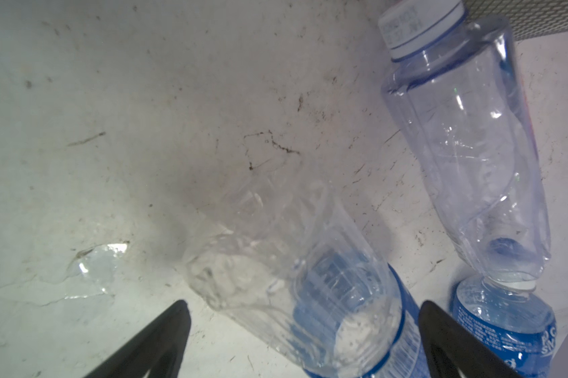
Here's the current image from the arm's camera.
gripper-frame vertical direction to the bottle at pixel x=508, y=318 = Down
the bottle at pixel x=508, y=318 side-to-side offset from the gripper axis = Right: 15.2 cm
